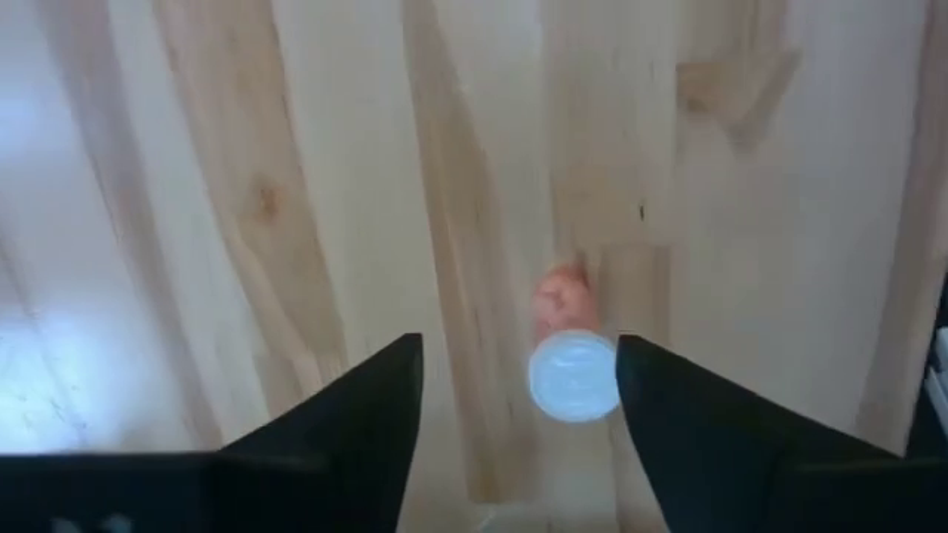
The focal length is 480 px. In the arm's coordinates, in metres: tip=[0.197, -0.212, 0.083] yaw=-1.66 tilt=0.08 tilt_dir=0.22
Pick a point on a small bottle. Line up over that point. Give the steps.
Small bottle: pixel (573, 390)
Going straight down, the gripper lands at: (510, 263)
Error right in the image ≈ 0.017 m
Error up in the image ≈ -0.023 m
Image right, in the arm's axes = (cos(yaw), sin(yaw)) = (cos(-1.66), sin(-1.66)) = (-0.089, -0.996)
Image up, in the arm's axes = (-sin(yaw), cos(yaw)) = (0.996, -0.089)
Move = error right · image right + error up · image up = 0.017 · (-0.089, -0.996) + (-0.023) · (0.996, -0.089) = (-0.024, -0.015) m
New position = tip + move = (0.197, -0.212) + (-0.024, -0.015) = (0.173, -0.227) m
Length of the move = √((-0.024)² + (-0.015)²) = 0.028 m
Lined up before the move (within 0.02 m)? 0.028 ≥ 0.02, so no
